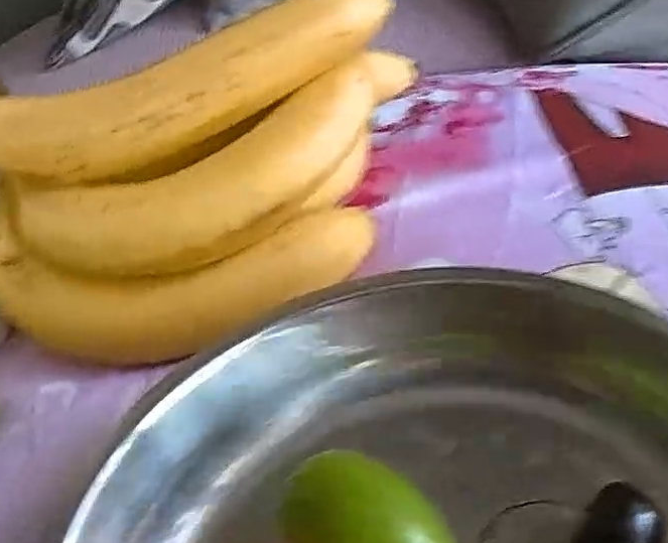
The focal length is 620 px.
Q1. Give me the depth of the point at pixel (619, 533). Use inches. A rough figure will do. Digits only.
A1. 6

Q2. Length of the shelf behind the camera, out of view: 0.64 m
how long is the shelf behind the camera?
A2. The shelf behind the camera is 0.64 m long.

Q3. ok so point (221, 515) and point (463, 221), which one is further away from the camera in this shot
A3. point (463, 221)

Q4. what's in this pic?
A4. A bunch of yellow bananas lies on a pinkish-purple patterned cloth next to a shiny round metal dish holding a smooth green item and a dark glossy one.

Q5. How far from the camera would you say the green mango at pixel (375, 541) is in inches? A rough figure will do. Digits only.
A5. 6

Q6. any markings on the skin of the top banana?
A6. Yes, it has small brownish specks and streaks.

